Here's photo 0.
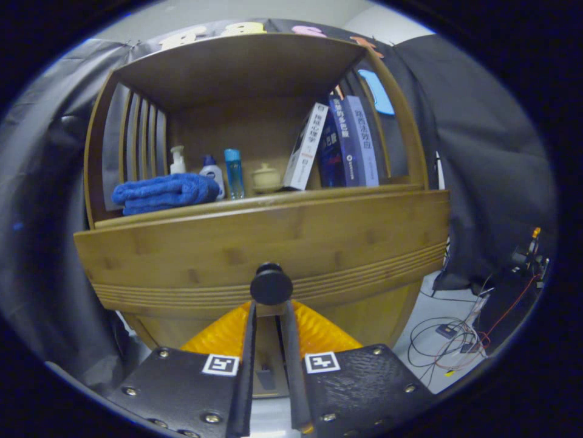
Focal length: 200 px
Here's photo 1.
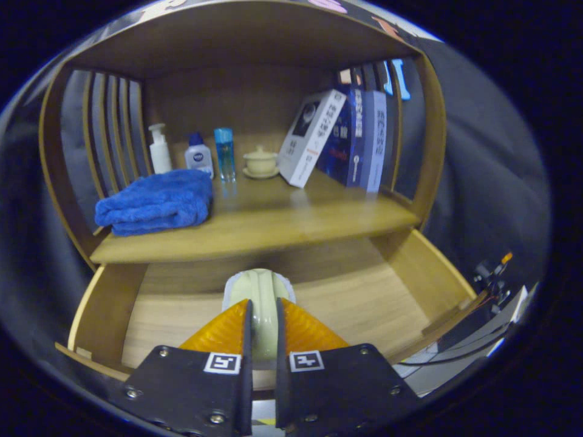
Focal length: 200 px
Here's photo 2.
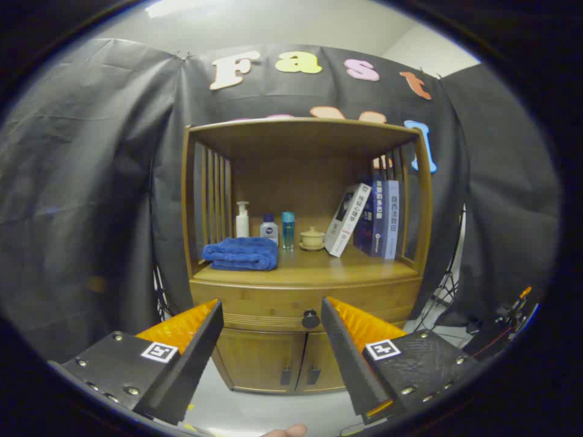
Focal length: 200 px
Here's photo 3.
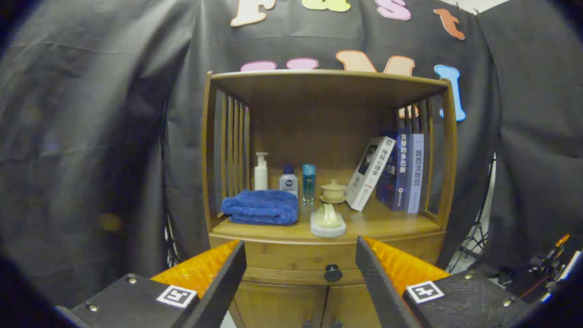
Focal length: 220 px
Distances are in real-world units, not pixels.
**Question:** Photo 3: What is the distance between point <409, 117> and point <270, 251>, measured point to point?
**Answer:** 647 mm

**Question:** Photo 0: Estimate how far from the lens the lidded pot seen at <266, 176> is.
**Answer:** 474 mm

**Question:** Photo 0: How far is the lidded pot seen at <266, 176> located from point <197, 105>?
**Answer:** 397 mm

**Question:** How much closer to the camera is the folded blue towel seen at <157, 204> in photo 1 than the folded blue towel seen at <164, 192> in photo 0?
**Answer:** 38 mm

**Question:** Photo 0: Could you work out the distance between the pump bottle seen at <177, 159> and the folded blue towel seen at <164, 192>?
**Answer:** 264 mm

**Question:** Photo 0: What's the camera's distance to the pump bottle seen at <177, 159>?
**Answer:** 454 mm

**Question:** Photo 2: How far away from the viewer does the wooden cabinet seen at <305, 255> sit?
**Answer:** 593 mm

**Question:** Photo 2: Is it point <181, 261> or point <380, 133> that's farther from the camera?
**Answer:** point <181, 261>

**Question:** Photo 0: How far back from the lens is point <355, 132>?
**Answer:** 392 mm

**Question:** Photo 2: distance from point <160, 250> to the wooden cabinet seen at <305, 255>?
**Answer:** 605 mm

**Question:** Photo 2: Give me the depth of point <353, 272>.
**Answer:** 434 mm

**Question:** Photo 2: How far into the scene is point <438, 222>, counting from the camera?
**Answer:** 807 mm

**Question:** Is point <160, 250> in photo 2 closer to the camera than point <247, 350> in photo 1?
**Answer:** no

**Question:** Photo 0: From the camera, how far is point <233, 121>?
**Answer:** 540 mm

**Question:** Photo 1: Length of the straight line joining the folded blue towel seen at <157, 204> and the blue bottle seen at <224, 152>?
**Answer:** 231 mm

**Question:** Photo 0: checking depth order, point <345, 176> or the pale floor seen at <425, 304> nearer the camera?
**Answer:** point <345, 176>

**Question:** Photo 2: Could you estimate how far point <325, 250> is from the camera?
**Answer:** 644 mm

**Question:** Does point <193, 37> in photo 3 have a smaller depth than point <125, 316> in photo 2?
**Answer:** no

